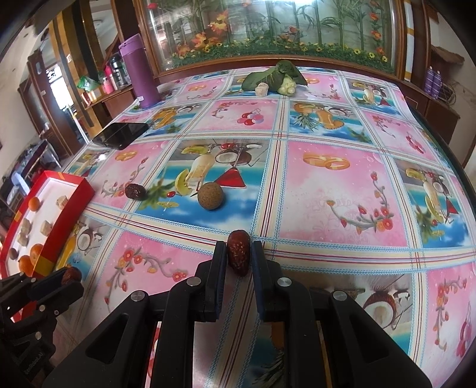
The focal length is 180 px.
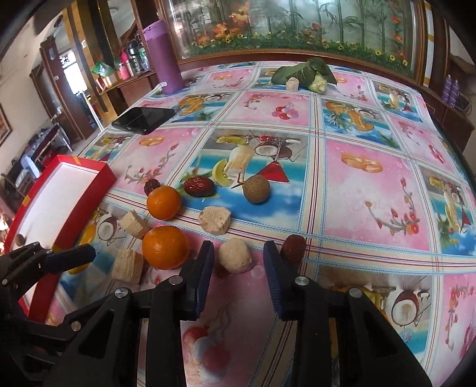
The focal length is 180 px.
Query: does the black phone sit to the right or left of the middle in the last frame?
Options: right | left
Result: left
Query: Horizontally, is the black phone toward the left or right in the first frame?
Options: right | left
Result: left
